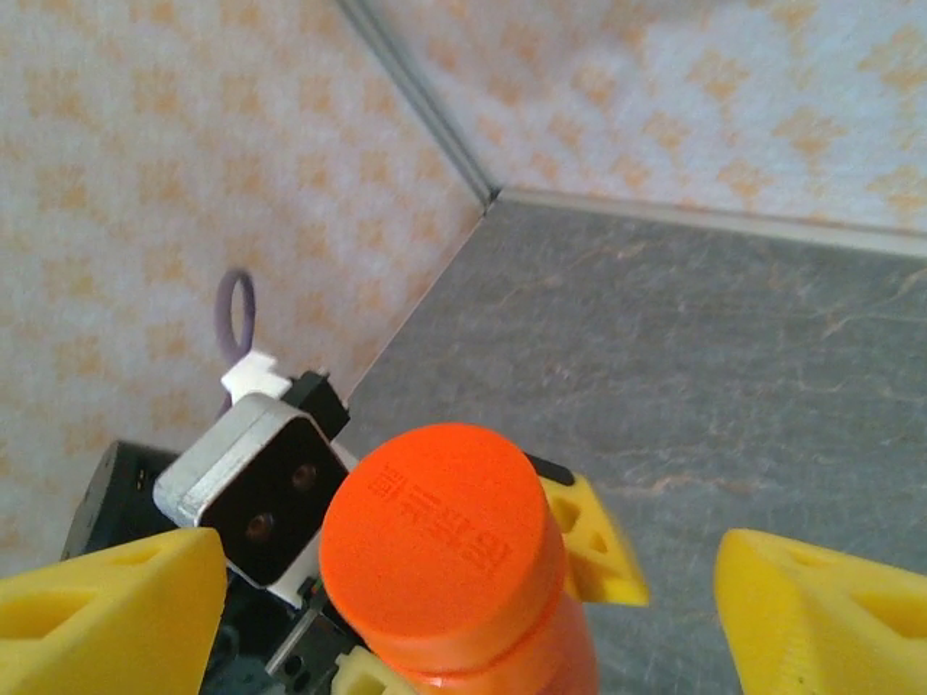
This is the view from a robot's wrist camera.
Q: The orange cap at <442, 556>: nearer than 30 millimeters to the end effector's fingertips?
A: Yes
